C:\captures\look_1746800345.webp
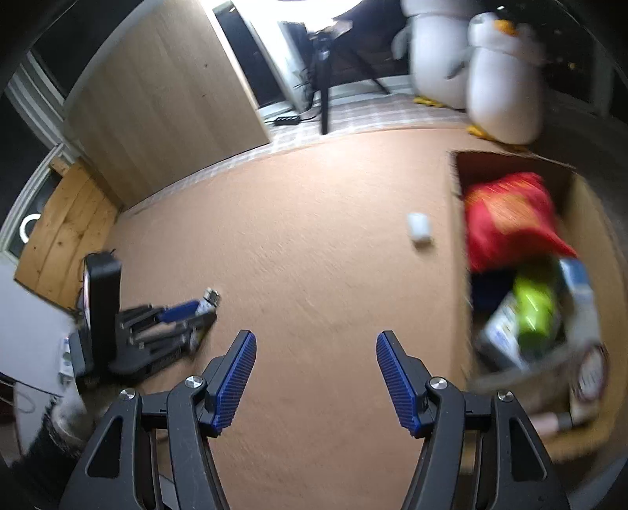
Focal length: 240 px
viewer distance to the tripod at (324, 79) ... 31 centimeters
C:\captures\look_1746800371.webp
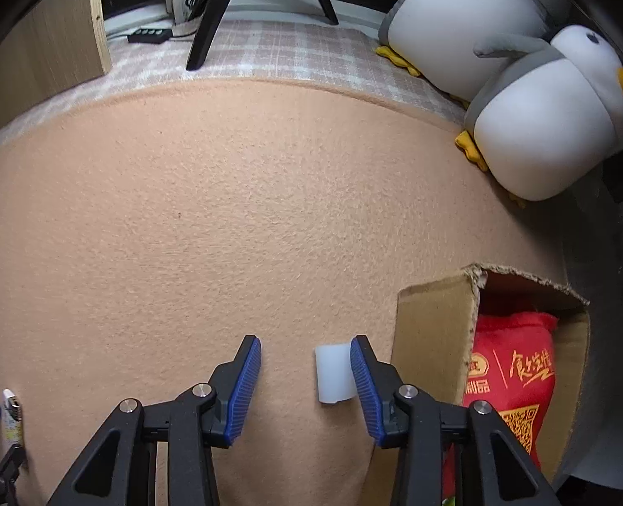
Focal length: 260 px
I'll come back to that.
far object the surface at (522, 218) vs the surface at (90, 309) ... The surface at (522, 218)
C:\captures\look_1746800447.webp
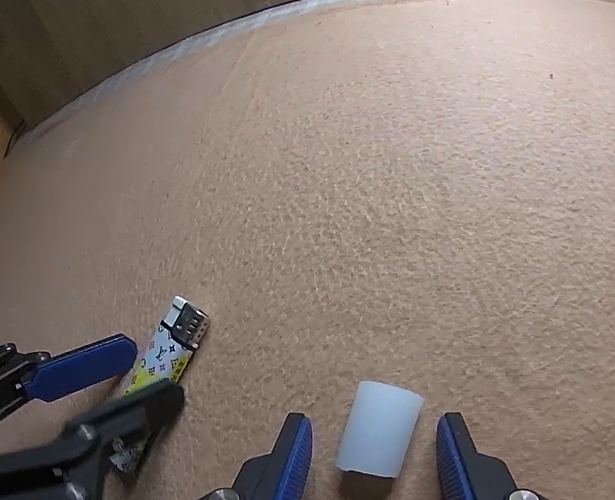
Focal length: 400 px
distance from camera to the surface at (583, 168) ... 14 centimeters
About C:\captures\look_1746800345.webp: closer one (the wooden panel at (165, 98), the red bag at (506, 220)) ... The red bag
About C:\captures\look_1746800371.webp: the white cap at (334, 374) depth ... 12 centimeters
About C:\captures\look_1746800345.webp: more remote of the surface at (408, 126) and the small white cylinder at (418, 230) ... The surface at (408, 126)
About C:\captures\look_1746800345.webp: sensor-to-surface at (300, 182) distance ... 33 centimeters
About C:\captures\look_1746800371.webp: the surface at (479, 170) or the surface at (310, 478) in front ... The surface at (310, 478)
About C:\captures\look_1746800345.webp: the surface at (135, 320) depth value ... 22 centimeters
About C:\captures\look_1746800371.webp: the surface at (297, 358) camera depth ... 13 centimeters
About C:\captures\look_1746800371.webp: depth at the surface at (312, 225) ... 15 centimeters
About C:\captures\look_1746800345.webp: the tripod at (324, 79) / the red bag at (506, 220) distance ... 36 centimeters
